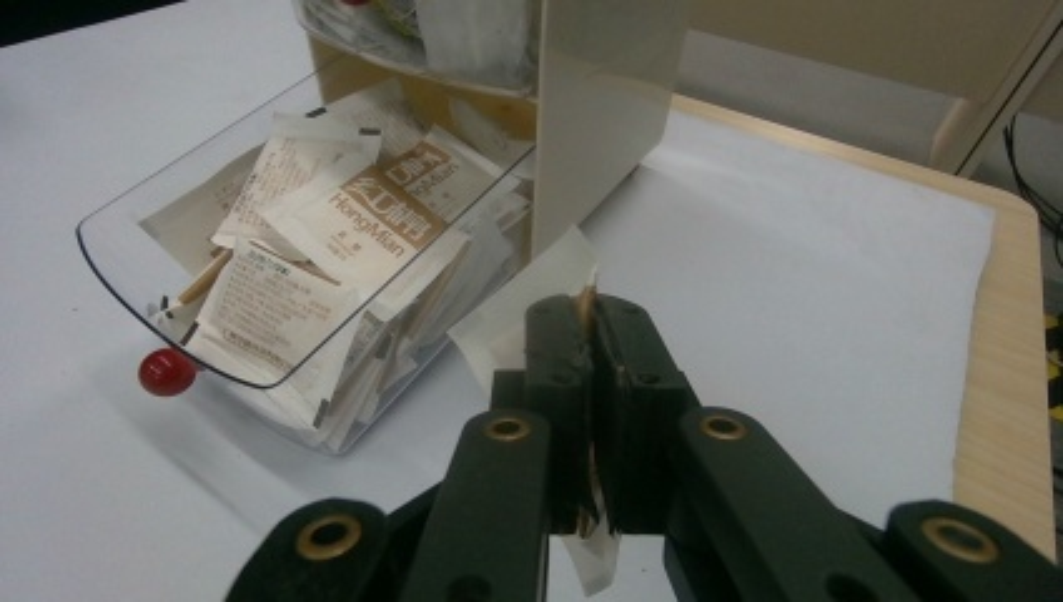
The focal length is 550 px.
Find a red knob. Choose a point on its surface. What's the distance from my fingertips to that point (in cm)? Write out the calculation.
Where the fingertips would meet: pixel (573, 332), depth ≈ 11.2 cm
Red knob: pixel (166, 369), depth ≈ 18.8 cm
Ahead = object depth - fingertip depth = 18.8 - 11.2 = 7.6 cm
Right of the fingertips ≈ -13.5 cm
Down from the fingertips ≈ 1.8 cm
Total distance = √(ahead² + right² + down²) = √(7.6² + (-13.5)² + 1.8²) = 15.6 cm
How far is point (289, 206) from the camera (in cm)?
21.0
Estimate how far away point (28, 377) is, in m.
0.225
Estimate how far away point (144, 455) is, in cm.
20.3
